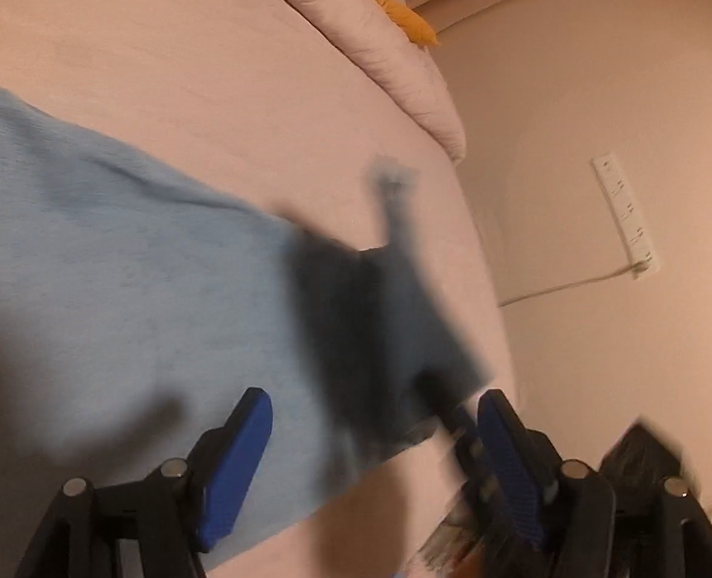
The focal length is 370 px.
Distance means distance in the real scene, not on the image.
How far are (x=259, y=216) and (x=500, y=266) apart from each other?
1.096m

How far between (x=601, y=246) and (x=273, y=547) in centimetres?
120.9

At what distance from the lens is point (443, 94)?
27.61 inches

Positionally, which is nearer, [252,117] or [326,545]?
[326,545]

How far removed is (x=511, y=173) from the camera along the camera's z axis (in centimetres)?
116.5

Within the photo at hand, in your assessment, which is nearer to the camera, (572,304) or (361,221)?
(361,221)

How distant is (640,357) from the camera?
0.921 metres

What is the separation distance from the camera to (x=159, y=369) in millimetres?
155

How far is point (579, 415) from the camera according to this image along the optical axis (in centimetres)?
103.1

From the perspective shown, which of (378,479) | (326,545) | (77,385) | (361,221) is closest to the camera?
(77,385)

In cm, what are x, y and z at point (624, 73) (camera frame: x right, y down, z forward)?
(92.8, -78.1, 89.9)

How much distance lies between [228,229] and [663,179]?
1282 millimetres

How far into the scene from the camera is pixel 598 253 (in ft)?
3.315

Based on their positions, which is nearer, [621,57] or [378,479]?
[378,479]

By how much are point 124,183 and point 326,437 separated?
0.626 feet

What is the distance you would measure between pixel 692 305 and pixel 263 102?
126.0 centimetres

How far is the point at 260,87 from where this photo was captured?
0.297m

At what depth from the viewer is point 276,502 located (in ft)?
0.584

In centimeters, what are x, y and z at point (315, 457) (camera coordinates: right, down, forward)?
(-2.6, 10.4, 21.4)

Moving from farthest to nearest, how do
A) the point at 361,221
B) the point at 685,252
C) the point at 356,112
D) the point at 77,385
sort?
the point at 685,252, the point at 356,112, the point at 361,221, the point at 77,385

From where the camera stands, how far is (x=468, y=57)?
1.234 m

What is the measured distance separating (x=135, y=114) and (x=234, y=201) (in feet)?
0.291

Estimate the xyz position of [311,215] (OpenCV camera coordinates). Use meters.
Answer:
(-0.037, -0.060, 0.306)
